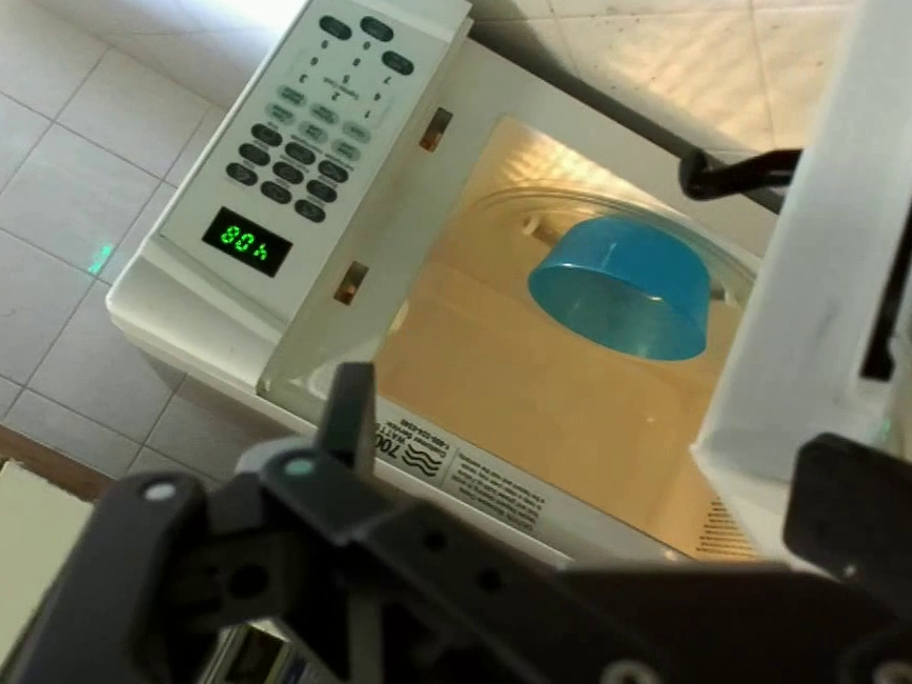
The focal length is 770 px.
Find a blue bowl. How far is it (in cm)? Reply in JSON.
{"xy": [627, 288], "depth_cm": 46.7}
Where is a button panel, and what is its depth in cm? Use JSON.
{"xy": [311, 121], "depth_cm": 39.1}
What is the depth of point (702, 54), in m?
0.424
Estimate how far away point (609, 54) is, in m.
0.454
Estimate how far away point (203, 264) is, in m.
0.362
